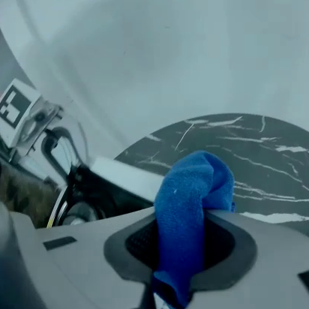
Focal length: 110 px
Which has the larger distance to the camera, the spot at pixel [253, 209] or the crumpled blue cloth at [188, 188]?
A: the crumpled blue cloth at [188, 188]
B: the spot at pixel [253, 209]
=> B
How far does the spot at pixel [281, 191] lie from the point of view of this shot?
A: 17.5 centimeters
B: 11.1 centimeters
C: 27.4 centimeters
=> B
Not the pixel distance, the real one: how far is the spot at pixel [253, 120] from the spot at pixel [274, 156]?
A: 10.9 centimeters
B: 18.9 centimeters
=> A
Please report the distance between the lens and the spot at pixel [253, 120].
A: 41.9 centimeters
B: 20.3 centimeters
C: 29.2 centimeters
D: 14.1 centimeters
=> B
